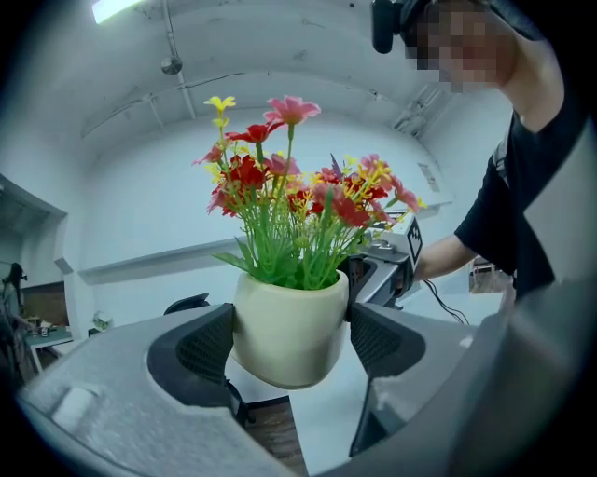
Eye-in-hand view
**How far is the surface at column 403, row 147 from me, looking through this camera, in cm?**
179 centimetres

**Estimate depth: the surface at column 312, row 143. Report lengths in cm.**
134 centimetres

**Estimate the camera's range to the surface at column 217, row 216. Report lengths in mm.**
973 millimetres

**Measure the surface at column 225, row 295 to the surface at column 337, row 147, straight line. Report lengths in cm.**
184 centimetres

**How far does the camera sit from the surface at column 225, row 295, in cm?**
98 centimetres

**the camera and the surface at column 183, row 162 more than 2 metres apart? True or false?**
False

